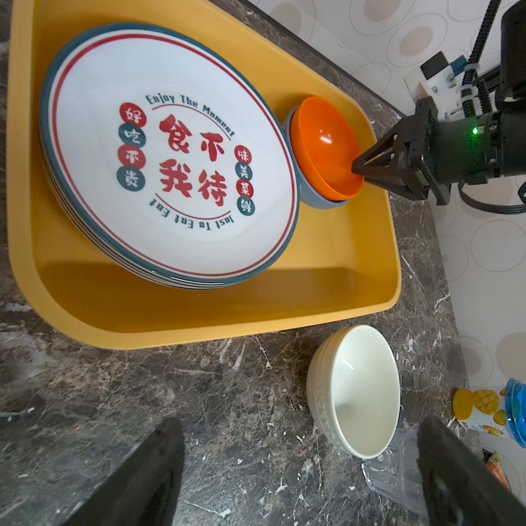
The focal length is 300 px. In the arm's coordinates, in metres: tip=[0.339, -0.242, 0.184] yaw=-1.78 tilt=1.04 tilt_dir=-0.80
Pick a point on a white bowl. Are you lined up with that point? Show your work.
White bowl: at (359, 394)
Spot straight below the gripper: (127, 404)
Offset right in the picture ≈ 0.236 m
Offset up in the picture ≈ -0.002 m
Picture right, in the arm's axes = (cos(yaw), sin(yaw)) = (cos(-1.78), sin(-1.78)) = (-0.208, -0.978)
Picture up, in the arm's axes = (-sin(yaw), cos(yaw)) = (0.978, -0.208)
Move = offset right * picture right + offset up * picture up = 0.236 * (-0.208, -0.978) + (-0.002) * (0.978, -0.208) = (-0.051, -0.230) m
New position = tip + move = (0.339, -0.242) + (-0.051, -0.230) = (0.288, -0.472) m
Length of the move = sqrt((-0.051)^2 + (-0.230)^2) = 0.236 m
Lined up (within 0.02 m)? 0.236 >= 0.02, so no
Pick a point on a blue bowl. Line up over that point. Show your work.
Blue bowl: at (312, 202)
Spot straight below the gripper: (127, 404)
Offset right in the picture ≈ 0.150 m
Offset up in the picture ≈ 0.192 m
Picture right, in the arm's axes = (cos(yaw), sin(yaw)) = (cos(-1.78), sin(-1.78)) = (-0.208, -0.978)
Picture up, in the arm's axes = (-sin(yaw), cos(yaw)) = (0.978, -0.208)
Move = offset right * picture right + offset up * picture up = 0.150 * (-0.208, -0.978) + 0.192 * (0.978, -0.208) = (0.157, -0.187) m
New position = tip + move = (0.339, -0.242) + (0.157, -0.187) = (0.496, -0.429) m
Length of the move = sqrt(0.157^2 + (-0.187)^2) = 0.244 m
Lined up to begin with (within 0.02 m)? 0.244 >= 0.02, so no
